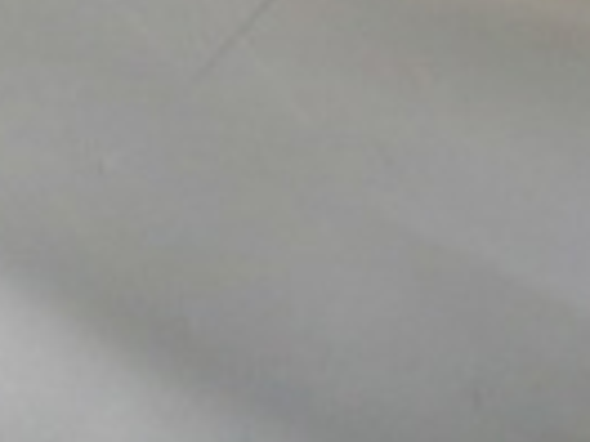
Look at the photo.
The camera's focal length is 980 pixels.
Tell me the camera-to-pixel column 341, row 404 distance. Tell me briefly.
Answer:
It's 152 mm away.
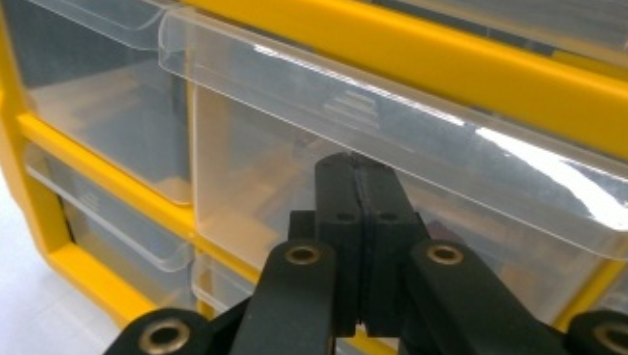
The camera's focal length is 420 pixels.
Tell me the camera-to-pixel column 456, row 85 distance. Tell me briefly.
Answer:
It's 87 mm away.
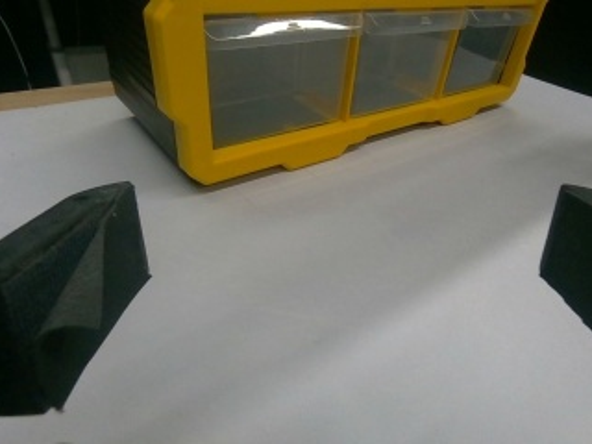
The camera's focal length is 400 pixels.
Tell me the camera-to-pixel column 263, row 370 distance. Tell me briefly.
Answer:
It's 173 mm away.
